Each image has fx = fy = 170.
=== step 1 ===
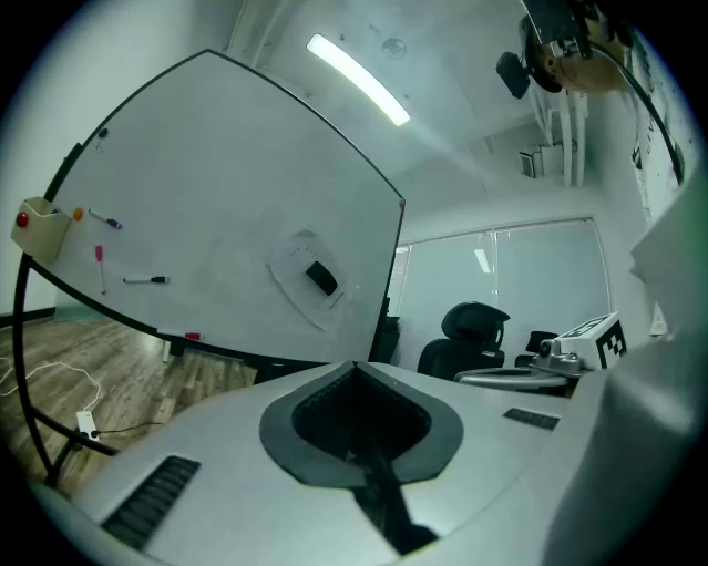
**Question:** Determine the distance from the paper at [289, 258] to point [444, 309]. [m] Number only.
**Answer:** 2.024

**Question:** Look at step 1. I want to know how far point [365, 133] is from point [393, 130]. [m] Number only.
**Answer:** 0.447

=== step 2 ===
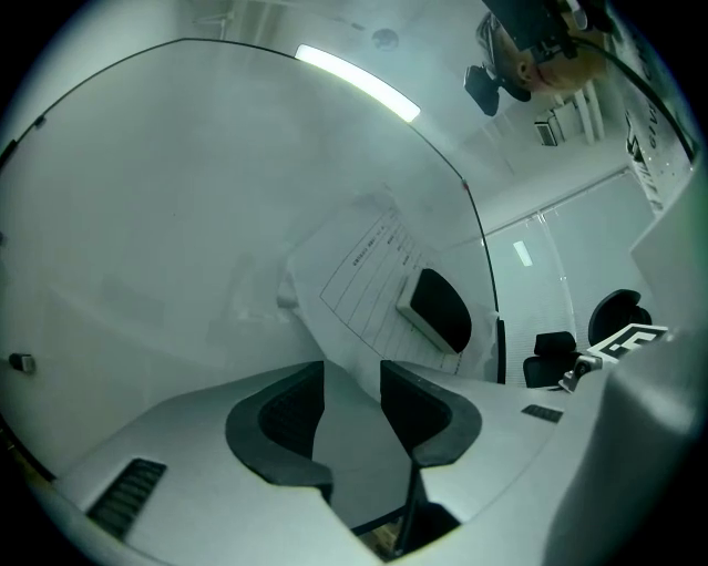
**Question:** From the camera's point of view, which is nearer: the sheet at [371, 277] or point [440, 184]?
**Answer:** sheet at [371, 277]

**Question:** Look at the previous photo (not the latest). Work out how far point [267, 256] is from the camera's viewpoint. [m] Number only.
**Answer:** 0.429

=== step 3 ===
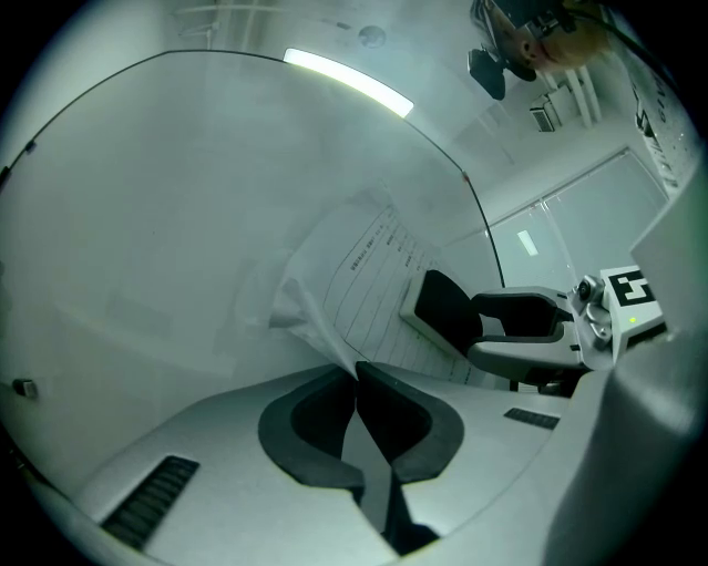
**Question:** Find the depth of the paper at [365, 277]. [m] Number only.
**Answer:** 0.146

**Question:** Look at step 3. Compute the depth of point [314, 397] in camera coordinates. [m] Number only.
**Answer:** 0.066

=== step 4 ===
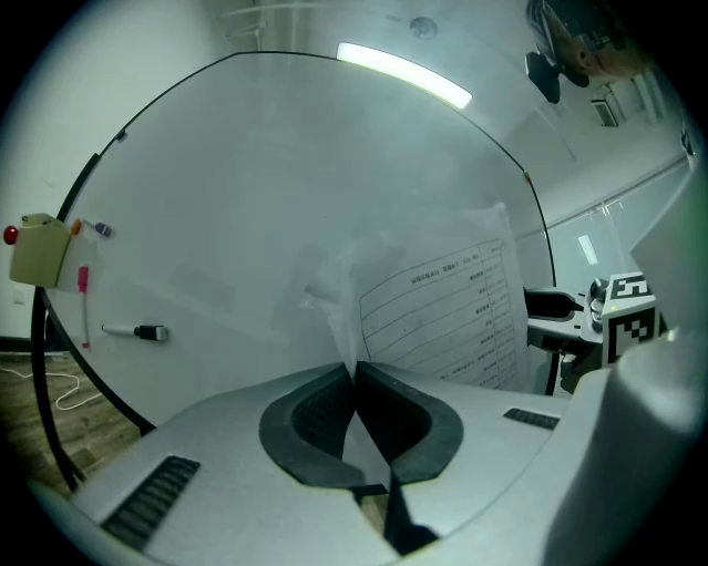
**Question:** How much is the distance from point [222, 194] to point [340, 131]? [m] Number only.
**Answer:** 0.183

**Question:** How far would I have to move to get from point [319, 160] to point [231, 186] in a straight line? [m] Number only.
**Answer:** 0.108

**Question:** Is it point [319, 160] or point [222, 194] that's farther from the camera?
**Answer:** point [319, 160]

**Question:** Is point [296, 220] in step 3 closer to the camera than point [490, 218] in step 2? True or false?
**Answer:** True

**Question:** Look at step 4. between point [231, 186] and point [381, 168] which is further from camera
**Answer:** point [381, 168]

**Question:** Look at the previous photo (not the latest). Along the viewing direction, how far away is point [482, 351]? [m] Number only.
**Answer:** 0.110

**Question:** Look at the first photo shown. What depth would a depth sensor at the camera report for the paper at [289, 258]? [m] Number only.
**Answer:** 0.471

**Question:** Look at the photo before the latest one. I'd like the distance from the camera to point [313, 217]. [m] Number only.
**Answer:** 0.140

